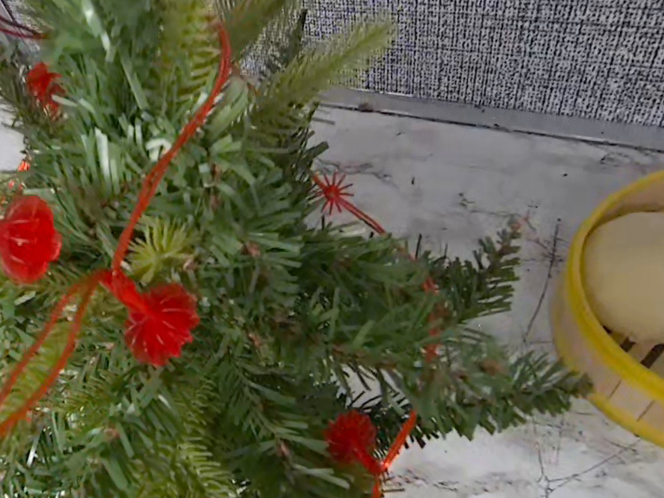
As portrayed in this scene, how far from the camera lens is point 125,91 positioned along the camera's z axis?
0.149m

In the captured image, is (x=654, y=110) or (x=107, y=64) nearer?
(x=107, y=64)

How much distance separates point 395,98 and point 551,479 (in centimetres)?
35.1

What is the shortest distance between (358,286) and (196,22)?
0.335 feet

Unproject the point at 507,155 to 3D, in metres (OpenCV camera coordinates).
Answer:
(0.137, -0.072, 0.567)

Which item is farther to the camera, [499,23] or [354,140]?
[354,140]

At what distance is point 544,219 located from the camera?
52.8 centimetres

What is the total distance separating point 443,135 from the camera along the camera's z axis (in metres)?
0.590

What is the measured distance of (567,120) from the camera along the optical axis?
56.9cm

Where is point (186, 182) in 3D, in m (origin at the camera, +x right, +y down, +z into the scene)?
(-0.040, -0.017, 0.152)

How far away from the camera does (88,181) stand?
155 mm

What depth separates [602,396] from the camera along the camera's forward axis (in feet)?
1.401

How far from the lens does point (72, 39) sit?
14.7cm

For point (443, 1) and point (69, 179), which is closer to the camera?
point (69, 179)

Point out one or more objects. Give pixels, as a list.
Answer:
- string lights [155, 320]

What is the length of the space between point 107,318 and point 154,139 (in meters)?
0.048

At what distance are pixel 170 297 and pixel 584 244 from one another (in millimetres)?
357

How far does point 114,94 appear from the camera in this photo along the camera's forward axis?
14.9 cm
